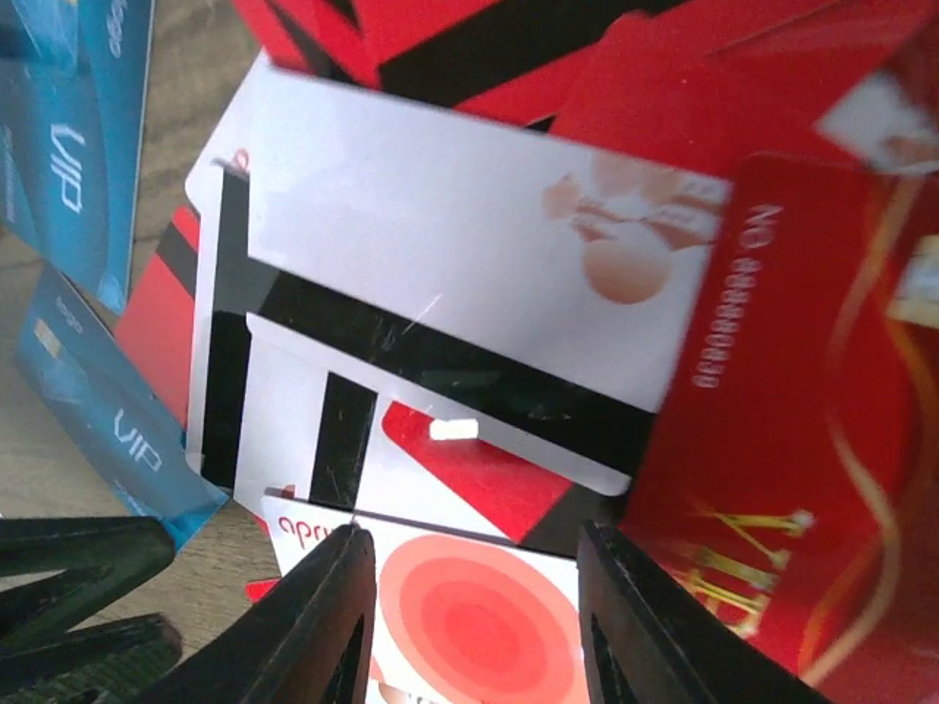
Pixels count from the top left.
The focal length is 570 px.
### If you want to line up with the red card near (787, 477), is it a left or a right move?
Right.

